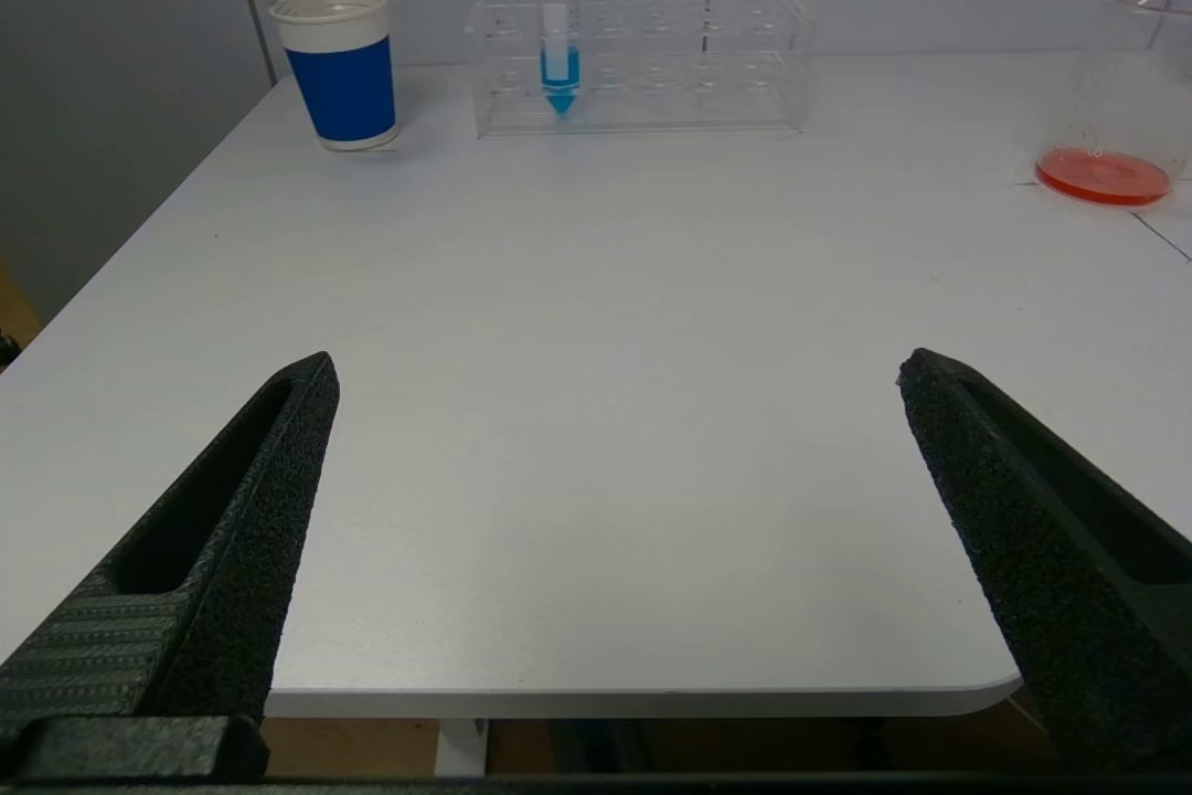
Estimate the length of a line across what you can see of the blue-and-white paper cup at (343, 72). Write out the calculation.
Physical size ≈ 6.7 cm
Edge pixels: (295, 76), (391, 69)
Size in the image = √((391 - 295)² + (76 - 69)²) = 96 px
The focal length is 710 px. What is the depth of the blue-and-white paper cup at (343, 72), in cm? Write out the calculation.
Depth = focal length · physical size / size in the image = 710 · 6.7 / 96 = 49.6 cm
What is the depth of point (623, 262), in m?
0.401
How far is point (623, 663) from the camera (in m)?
0.225
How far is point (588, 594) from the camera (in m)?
0.244
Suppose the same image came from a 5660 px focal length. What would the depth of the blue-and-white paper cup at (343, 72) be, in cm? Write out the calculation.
Depth = focal length · physical size / size in the image = 5660 · 6.7 / 96 = 395.0 cm
